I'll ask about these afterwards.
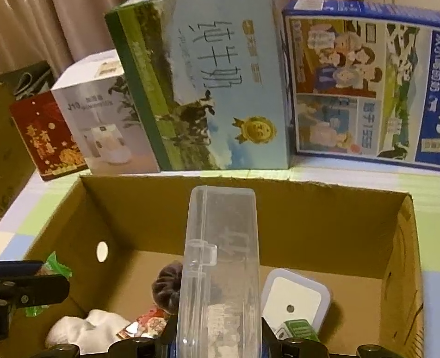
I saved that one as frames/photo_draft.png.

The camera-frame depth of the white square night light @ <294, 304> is 294 millimetres.
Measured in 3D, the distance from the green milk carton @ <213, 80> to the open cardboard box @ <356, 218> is 253 millimetres.
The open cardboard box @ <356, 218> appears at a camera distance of 295 millimetres.
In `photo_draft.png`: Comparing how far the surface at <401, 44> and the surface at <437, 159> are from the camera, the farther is the surface at <437, 159>.
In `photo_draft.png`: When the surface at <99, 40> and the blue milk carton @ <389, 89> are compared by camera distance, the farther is the surface at <99, 40>.
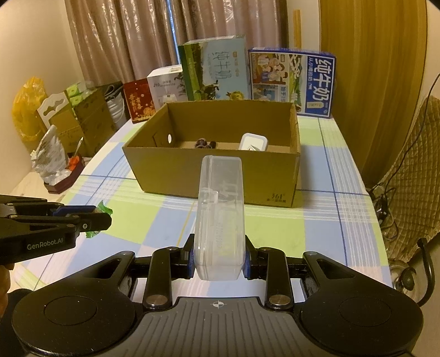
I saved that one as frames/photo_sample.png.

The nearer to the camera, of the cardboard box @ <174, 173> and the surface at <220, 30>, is the cardboard box @ <174, 173>.
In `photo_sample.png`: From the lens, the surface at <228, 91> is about 649 millimetres away.
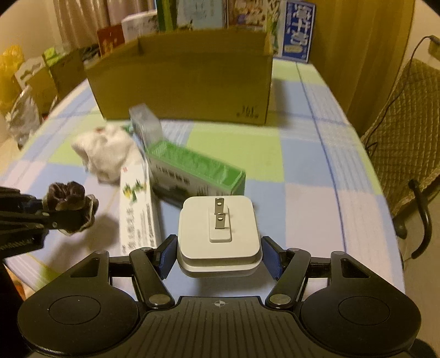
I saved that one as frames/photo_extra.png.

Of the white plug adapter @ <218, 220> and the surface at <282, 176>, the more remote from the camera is the surface at <282, 176>.
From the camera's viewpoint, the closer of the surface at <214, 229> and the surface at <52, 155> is the surface at <214, 229>.
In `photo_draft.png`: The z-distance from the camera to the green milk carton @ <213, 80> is 438 millimetres.
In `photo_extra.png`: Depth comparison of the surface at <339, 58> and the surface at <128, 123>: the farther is the surface at <339, 58>.
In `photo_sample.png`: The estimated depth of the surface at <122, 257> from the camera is 83 millimetres.
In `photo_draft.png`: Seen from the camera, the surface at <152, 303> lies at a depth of 376 millimetres.
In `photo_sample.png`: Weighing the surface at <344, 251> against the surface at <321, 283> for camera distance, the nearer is the surface at <321, 283>.
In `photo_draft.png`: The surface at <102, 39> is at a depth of 1432 millimetres.
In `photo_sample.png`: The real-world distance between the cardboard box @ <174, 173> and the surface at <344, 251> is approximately 352 millimetres.
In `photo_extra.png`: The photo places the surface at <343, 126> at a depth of 347 millimetres.
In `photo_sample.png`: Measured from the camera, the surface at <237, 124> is 537 millimetres away.
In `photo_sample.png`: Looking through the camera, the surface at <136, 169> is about 430 millimetres away.
